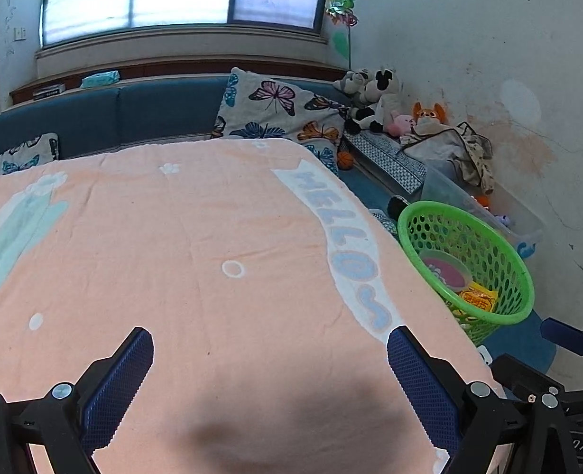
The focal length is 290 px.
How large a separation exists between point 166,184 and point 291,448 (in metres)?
0.41

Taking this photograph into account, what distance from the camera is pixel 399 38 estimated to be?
1.18m

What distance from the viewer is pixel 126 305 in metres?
0.25

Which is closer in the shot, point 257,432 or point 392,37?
point 257,432

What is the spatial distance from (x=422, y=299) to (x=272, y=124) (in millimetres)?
1059

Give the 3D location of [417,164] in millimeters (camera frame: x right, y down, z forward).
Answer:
(495, -282, 1044)

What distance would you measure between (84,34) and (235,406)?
223.6 centimetres

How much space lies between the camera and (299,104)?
4.003 feet

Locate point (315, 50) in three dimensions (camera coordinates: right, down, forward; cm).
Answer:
(20.3, -137.0, 182.6)

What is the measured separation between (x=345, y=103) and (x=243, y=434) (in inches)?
58.97

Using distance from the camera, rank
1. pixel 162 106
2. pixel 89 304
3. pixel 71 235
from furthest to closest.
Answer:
pixel 162 106 → pixel 71 235 → pixel 89 304

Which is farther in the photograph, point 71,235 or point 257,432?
point 71,235

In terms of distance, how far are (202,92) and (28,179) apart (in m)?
0.91

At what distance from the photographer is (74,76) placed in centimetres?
103.6

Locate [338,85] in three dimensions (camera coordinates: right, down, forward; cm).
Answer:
(25.9, -78.7, 136.6)

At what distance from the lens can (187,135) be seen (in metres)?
1.19

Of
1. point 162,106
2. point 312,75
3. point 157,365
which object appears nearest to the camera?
point 157,365

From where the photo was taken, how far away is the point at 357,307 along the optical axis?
296mm

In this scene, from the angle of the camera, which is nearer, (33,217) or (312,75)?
(33,217)

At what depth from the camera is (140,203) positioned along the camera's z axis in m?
0.38

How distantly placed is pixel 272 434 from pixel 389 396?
0.349ft

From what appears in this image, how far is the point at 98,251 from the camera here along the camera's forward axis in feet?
0.96

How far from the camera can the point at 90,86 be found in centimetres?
102.2
